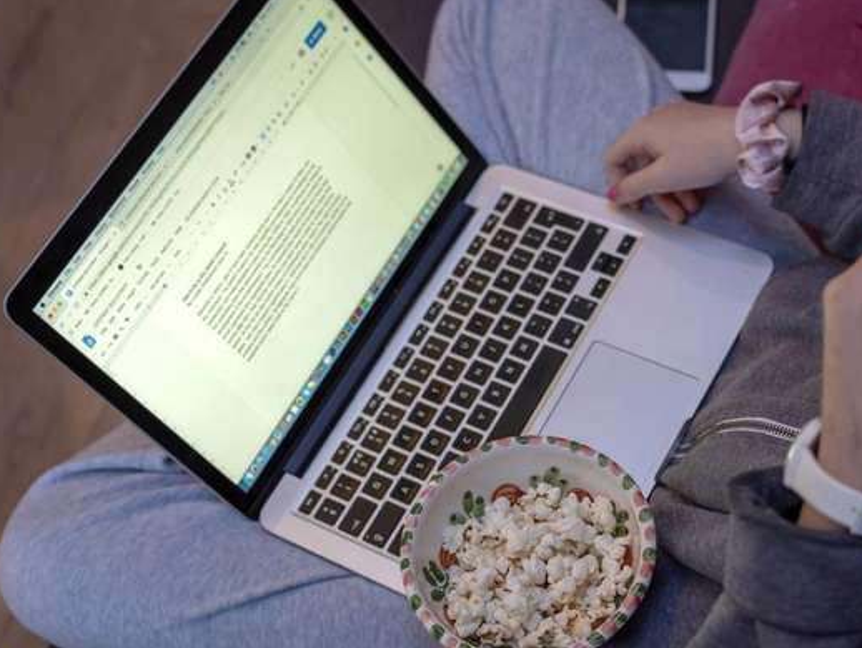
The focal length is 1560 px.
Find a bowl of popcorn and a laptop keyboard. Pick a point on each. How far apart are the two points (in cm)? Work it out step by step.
Bowl of popcorn: at (528, 553), depth ≈ 91.2 cm
Laptop keyboard: at (468, 363), depth ≈ 102.9 cm
Offset across the image ≈ 11.9 cm
Depth offset = 102.9 − 91.2 = 11.7 cm
Total distance = √(offset across the image² + depth offset²) = √(11.9² + 11.7²) = 16.7 cm
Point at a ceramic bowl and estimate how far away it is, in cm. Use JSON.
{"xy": [475, 493], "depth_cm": 92.6}
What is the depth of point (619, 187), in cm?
105.8
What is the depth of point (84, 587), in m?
1.006
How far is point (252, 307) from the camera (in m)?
0.960
